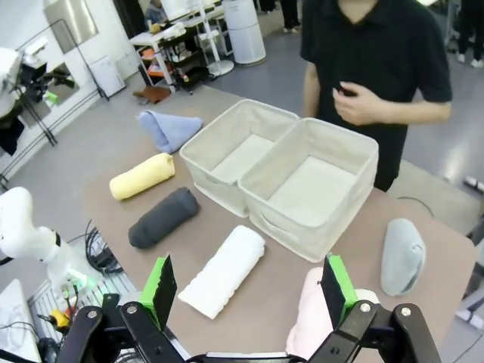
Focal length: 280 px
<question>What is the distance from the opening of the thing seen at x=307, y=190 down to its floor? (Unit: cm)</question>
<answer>14</answer>
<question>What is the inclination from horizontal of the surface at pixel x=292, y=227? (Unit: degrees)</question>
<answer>89</answer>
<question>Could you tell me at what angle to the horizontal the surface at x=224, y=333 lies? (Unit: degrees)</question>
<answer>0</answer>
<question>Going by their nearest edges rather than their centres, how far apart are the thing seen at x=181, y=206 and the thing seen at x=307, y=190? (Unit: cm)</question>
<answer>14</answer>
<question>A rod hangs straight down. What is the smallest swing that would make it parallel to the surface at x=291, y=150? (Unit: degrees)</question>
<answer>3</answer>
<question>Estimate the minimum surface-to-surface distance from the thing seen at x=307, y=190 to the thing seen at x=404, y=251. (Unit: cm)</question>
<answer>8</answer>
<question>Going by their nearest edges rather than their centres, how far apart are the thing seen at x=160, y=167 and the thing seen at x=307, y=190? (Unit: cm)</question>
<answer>30</answer>
